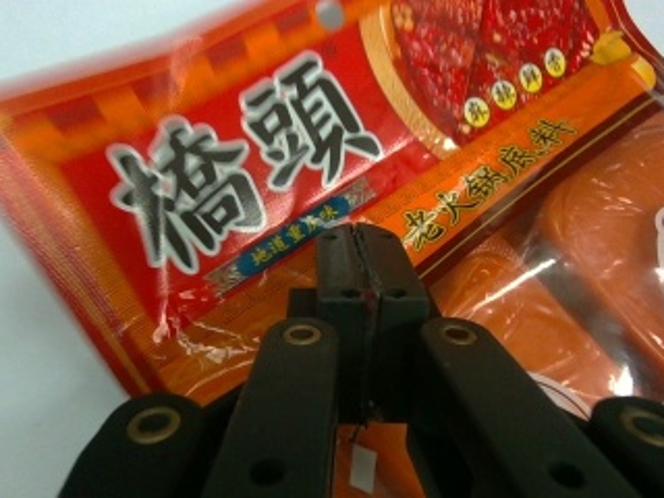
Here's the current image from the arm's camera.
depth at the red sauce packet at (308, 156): 0.119 m
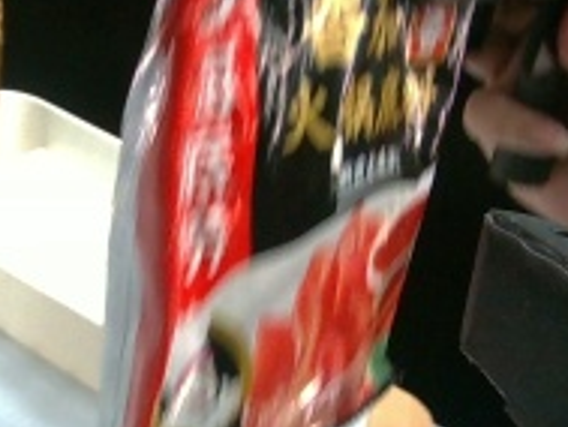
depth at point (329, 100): 0.195 m
